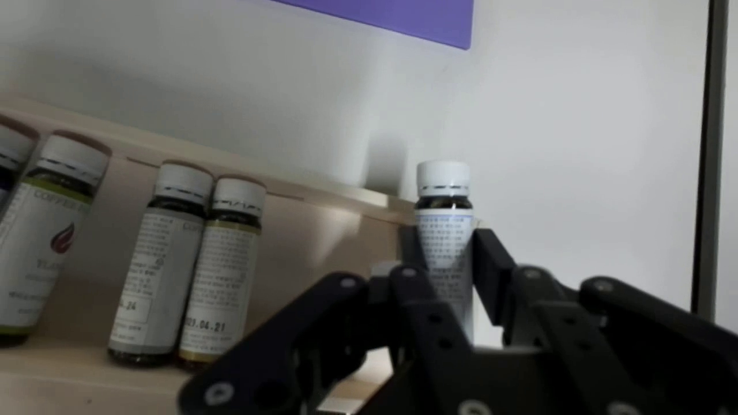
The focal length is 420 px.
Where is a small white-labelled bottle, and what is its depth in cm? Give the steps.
Location: (142, 343)
Edges: (137, 365), (185, 165)
Span in the image = √((185 − 137)² + (365 − 165)²) = 206 px
Real span ≈ 8.0 cm
Distance = focal length × real span ÷ span in the image = 420 × 8.0 ÷ 206 = 16.3 cm
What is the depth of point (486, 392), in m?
0.074
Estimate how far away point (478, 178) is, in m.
0.241
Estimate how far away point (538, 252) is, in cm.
24.4
